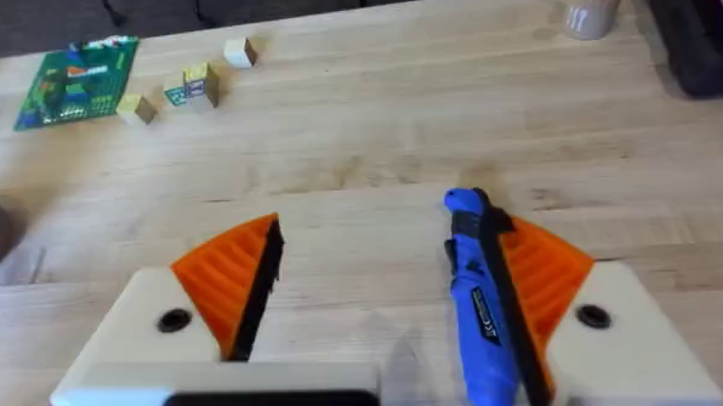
The screwdriver at (478, 303) lies at roughly 385 mm from the camera.
Of pixel (117, 245) and pixel (163, 84), the one with the larger depth is pixel (163, 84).
Ranking pixel (181, 192) and pixel (588, 166) by depth, the farther comes out as pixel (181, 192).
Looking at pixel (233, 165) and pixel (512, 209), the camera sits closer to pixel (512, 209).
In camera coordinates, pixel (547, 40) has a depth of 561 mm.
